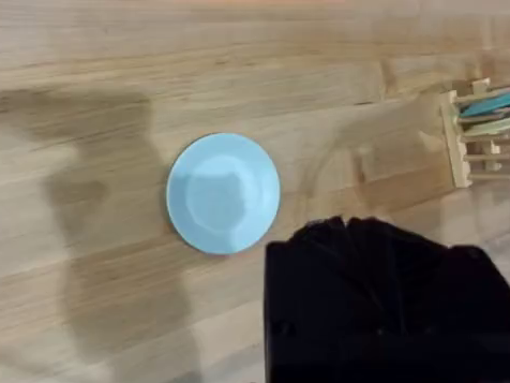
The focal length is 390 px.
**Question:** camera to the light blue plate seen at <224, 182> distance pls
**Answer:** About 37 cm

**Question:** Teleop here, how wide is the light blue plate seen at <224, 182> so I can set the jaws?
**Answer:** About 11 cm

